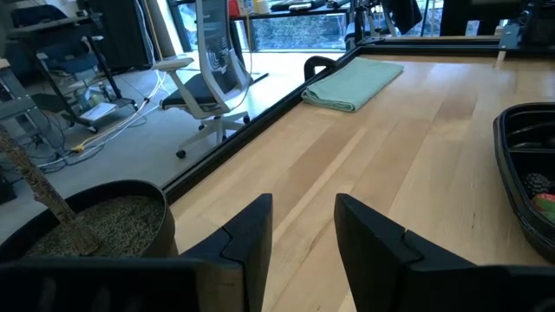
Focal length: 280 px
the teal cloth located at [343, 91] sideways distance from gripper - 11cm right
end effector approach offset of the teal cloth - 44cm
